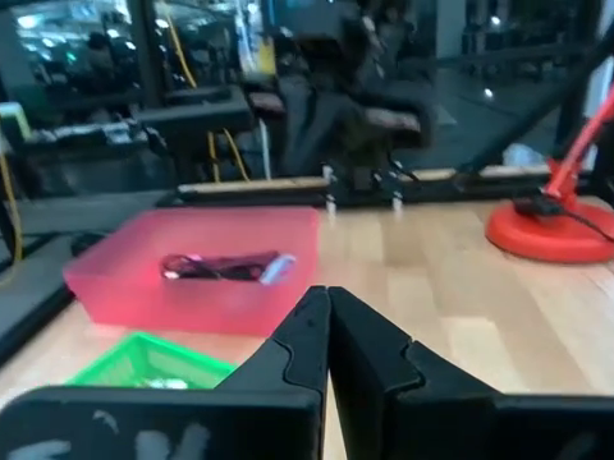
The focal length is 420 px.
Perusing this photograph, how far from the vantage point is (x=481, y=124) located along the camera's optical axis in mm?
3237

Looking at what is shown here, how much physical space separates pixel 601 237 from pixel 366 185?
0.328m

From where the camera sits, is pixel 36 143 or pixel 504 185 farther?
pixel 36 143

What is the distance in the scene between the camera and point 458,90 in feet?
10.422

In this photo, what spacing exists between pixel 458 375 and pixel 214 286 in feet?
1.122

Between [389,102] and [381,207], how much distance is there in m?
0.348

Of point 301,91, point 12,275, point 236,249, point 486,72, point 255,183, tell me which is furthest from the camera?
point 486,72

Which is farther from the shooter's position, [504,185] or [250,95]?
[504,185]

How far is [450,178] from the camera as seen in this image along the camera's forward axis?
69.3 centimetres

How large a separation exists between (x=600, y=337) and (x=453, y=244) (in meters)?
0.206

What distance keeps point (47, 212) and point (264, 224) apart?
3.516m

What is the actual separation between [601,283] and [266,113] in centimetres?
39.0

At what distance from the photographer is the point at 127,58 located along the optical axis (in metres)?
3.149

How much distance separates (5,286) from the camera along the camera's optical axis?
87.45 inches

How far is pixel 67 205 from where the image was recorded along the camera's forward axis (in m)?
3.474

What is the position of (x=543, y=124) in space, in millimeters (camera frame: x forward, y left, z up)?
(625, -343, 154)

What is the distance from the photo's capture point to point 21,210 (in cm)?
347.2

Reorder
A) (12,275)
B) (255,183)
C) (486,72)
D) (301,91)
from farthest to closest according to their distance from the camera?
(486,72) > (12,275) > (255,183) > (301,91)

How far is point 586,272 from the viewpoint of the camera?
46.8cm

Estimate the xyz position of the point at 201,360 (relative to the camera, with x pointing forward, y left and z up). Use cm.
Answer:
(29.8, 7.8, -9.6)

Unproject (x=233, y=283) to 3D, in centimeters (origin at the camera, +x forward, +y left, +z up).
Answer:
(38.0, 6.9, -4.9)

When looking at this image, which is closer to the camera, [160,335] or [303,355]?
[303,355]

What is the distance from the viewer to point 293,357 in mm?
69
